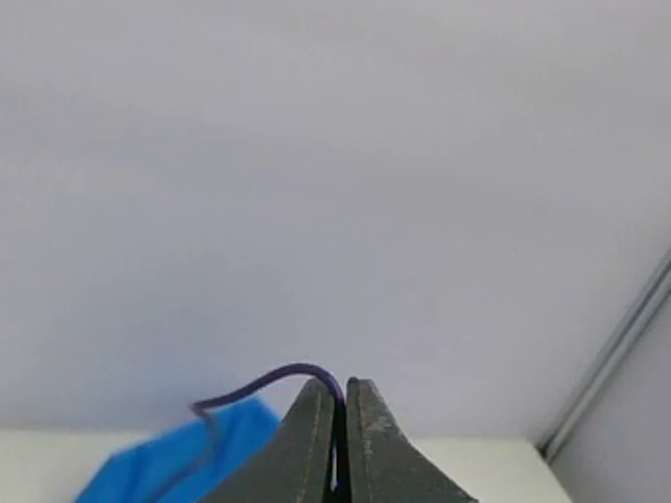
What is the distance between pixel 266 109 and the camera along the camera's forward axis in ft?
2.443

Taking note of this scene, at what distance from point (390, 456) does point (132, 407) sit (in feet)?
2.796

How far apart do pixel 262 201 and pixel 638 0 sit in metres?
0.444

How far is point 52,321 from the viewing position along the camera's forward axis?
2.619ft

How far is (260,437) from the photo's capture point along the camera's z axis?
0.875 metres

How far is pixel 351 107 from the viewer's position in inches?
30.44

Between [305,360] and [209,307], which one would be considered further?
[305,360]

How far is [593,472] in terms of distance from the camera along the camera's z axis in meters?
1.157

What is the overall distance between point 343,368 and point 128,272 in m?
0.293

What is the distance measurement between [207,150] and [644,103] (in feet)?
1.664

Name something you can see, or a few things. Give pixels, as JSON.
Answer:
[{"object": "dark cable", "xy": [272, 376]}]

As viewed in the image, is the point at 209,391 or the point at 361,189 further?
the point at 209,391

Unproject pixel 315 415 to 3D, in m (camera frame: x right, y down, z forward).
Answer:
(-0.003, 0.025, 0.117)

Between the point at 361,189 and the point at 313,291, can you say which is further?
the point at 313,291

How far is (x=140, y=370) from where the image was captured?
873 mm

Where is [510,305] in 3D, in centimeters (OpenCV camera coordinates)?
(23.2, 7.2, 101.9)

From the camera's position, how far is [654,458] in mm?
1066

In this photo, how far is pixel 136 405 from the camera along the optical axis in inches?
35.54
